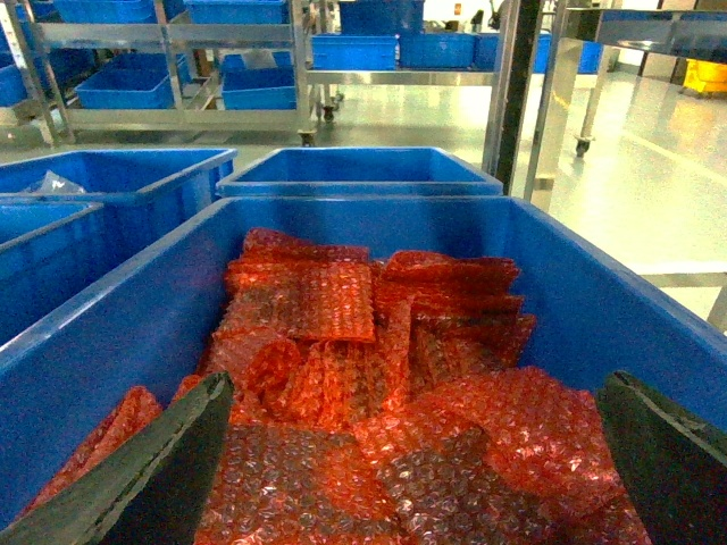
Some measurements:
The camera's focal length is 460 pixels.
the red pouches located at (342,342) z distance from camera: 38.2 cm.
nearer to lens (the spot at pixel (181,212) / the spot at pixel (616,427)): The spot at pixel (616,427).
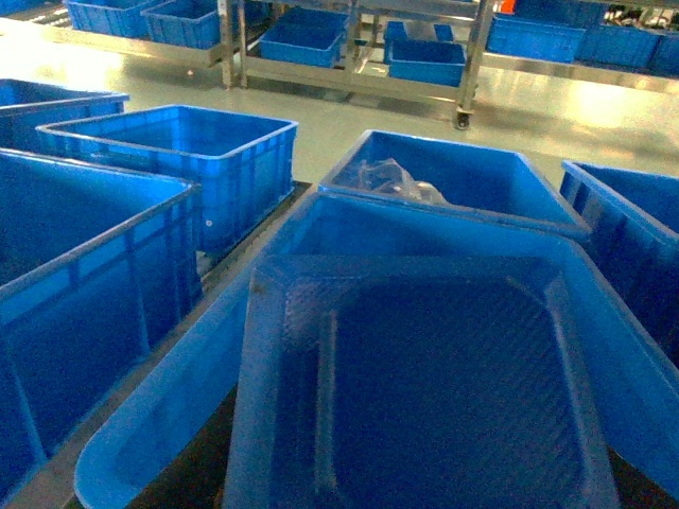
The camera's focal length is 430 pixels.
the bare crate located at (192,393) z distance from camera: 25.0 cm.
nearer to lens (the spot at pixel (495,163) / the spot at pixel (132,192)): The spot at pixel (132,192).
